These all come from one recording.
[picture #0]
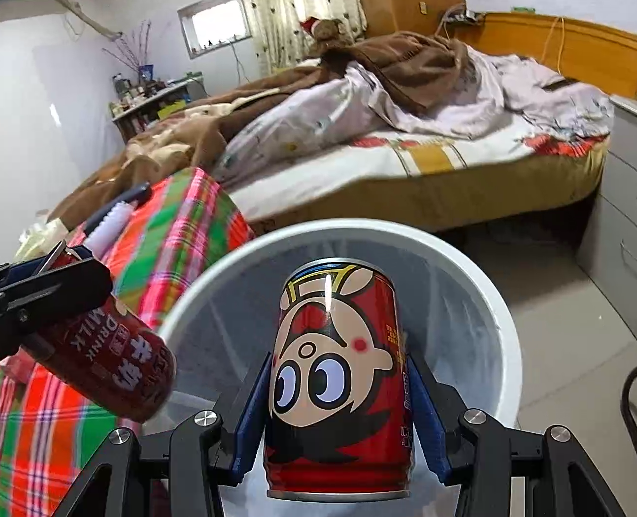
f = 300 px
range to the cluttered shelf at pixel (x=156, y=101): 199 centimeters
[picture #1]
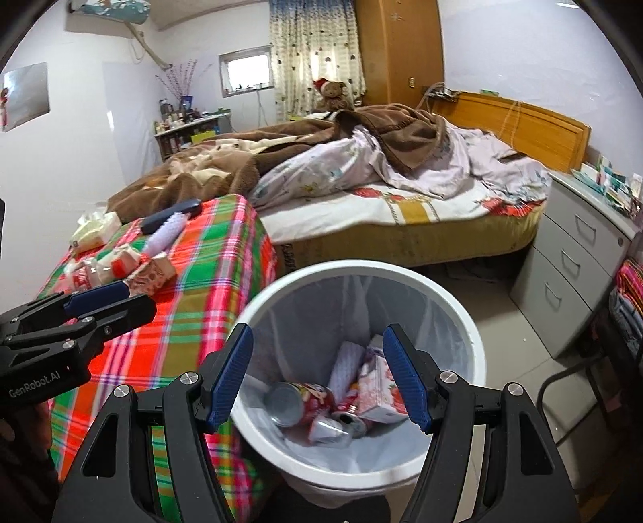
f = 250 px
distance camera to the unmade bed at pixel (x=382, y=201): 67 centimeters
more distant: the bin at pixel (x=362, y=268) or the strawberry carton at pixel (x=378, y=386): The bin
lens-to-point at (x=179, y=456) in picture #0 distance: 6 centimeters
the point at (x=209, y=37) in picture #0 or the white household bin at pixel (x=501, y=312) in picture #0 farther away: The point at (x=209, y=37) in picture #0
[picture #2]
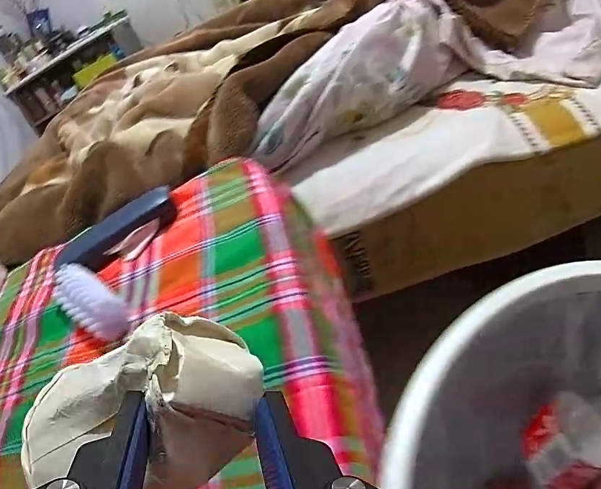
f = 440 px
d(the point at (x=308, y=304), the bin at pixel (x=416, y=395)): 10 centimeters
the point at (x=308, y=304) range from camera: 29 centimeters
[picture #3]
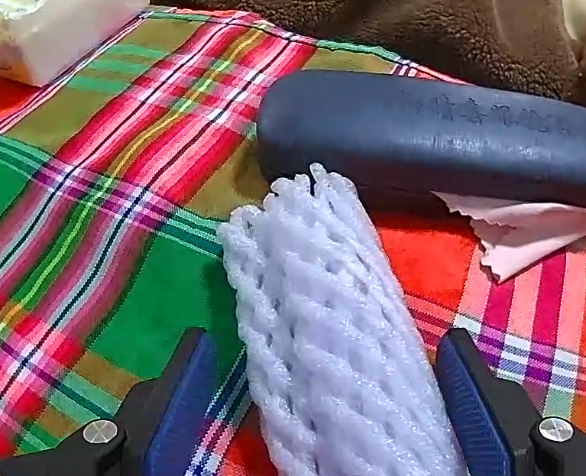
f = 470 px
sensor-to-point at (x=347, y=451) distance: 9 centimeters
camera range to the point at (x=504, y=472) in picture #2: 24 centimeters
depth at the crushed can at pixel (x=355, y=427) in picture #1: 24 centimeters
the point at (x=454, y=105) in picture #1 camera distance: 132 centimeters
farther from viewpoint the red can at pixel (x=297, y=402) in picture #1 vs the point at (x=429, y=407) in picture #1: The red can at pixel (x=297, y=402) in picture #1
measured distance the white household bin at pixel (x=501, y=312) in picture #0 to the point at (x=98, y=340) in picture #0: 20 centimeters
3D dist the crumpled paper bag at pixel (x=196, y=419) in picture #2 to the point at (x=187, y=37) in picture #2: 155 centimeters
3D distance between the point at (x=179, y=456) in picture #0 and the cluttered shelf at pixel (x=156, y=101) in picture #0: 270 centimeters
